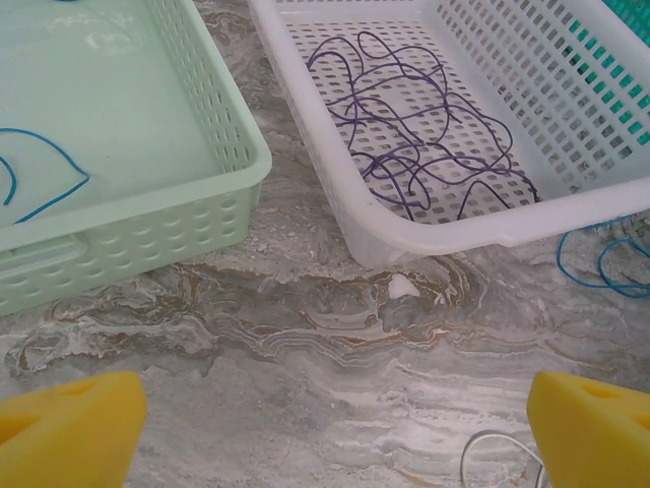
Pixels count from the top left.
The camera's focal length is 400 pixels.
To reach the white basket at (509,51), the hand has to go right.
Compared with the jaws, the light green basket at (125,81) is off to the left.
The light green basket at (125,81) lies ahead of the gripper tips, along the gripper axis, by ten inches.
Projected onto the approach axis, the distance from the fingertips to the white basket at (509,51) comes to thirteen inches.
